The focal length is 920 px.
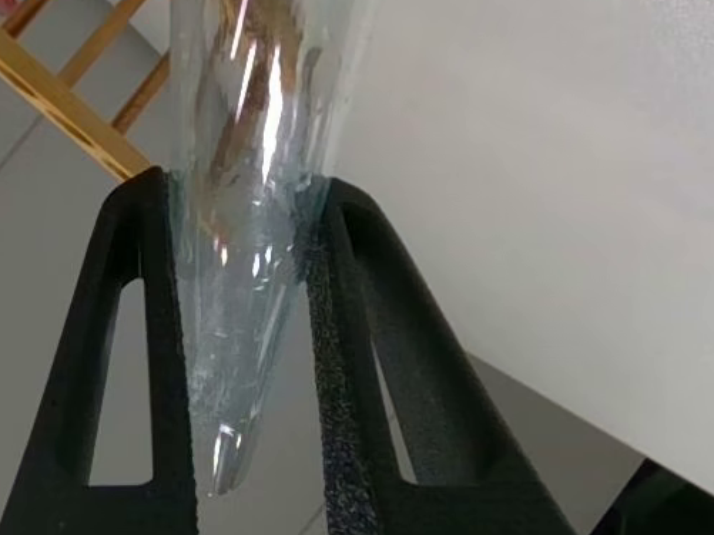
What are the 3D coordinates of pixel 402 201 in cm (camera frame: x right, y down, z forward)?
(2.1, -3.5, 49.3)

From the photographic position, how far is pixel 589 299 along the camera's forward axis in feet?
1.400

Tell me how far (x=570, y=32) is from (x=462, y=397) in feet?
0.552

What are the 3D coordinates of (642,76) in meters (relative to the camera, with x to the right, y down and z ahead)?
(0.067, -0.047, 0.240)

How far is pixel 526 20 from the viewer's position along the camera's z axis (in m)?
0.251

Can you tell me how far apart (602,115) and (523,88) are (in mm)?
26

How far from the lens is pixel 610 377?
53.0 centimetres

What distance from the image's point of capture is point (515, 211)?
391mm

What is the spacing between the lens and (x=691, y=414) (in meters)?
0.489

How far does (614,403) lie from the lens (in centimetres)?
58.2

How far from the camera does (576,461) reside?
102.4 centimetres

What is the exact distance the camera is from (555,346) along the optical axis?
0.557 meters

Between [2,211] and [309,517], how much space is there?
388mm

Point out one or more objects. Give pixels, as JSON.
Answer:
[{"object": "clear tube", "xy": [260, 154]}]
